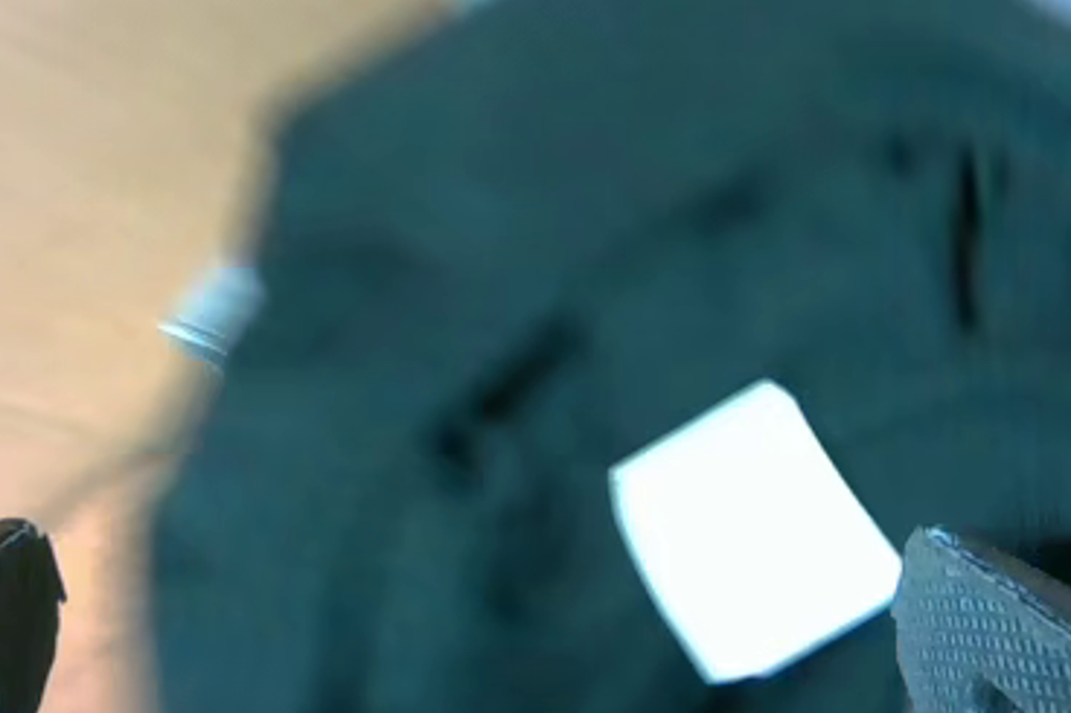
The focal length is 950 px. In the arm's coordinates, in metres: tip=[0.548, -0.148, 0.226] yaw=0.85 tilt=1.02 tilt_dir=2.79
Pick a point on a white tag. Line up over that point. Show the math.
White tag: pixel (769, 566)
Spot straight below the gripper: (754, 645)
Error right in the picture ~ 0.004 m
Error up in the picture ~ 0.015 m
Picture right, in the arm's axes = (cos(yaw), sin(yaw)) = (cos(0.85), sin(0.85)) = (0.660, 0.751)
Picture up, in the arm's axes = (-sin(yaw), cos(yaw)) = (-0.751, 0.660)
Move = error right * picture right + error up * picture up = 0.004 * (0.660, 0.751) + 0.015 * (-0.751, 0.660) = (-0.009, 0.013) m
New position = tip + move = (0.548, -0.148) + (-0.009, 0.013) = (0.539, -0.135) m
Length of the move = sqrt((-0.009)**2 + 0.013**2) = 0.016 m
Already lined up (within 0.02 m)? 0.016 < 0.02, so yes
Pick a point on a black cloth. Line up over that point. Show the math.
Black cloth: pixel (758, 158)
Spot straight below the gripper: (754, 645)
Error right in the picture ~ 0.015 m
Error up in the picture ~ 0.097 m
Picture right, in the arm's axes = (cos(yaw), sin(yaw)) = (cos(0.85), sin(0.85)) = (0.660, 0.751)
Picture up, in the arm's axes = (-sin(yaw), cos(yaw)) = (-0.751, 0.660)
Move = error right * picture right + error up * picture up = 0.015 * (0.660, 0.751) + 0.097 * (-0.751, 0.660) = (-0.063, 0.075) m
New position = tip + move = (0.548, -0.148) + (-0.063, 0.075) = (0.485, -0.073) m
Length of the move = sqrt((-0.063)**2 + 0.075**2) = 0.098 m
Already lined up (within 0.02 m)? 0.098 >= 0.02, so no
